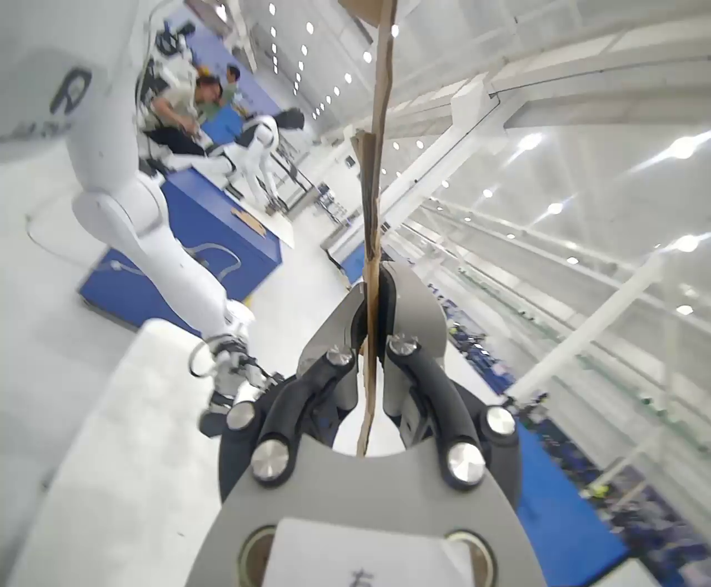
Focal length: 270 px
<question>Estimate the distance between the camera and the spot at pixel (102,288). (Unit: cm)</question>
<answer>119 cm or so.</answer>
<question>Depth estimate for the spot at pixel (452,143), please. (Unit: cm)</question>
<answer>Around 392 cm.</answer>
<question>What's the distance between the spot at pixel (452,143) and the spot at pixel (549,509)? (Unit: cm)</question>
<answer>About 440 cm, straight-line.</answer>
<question>Find the distance between the spot at pixel (544,86) and the camera. (Unit: cm)</question>
<answer>Approximately 297 cm.</answer>
<question>What's the camera depth reading for the spot at pixel (491,545)? (Unit: cm)</question>
<answer>4 cm from the camera.</answer>
<question>farther from camera: the spot at pixel (573,128) than the spot at pixel (76,330)?</question>
<answer>yes</answer>
<question>Tell me how far into the scene the spot at pixel (549,509) sits, measured from the camera. (Unit: cm)</question>
<answer>Roughly 215 cm from the viewpoint.</answer>
<question>How far is the spot at pixel (544,86) located from the spot at pixel (491,545)? (Unit: cm)</question>
<answer>The distance is about 431 cm.</answer>
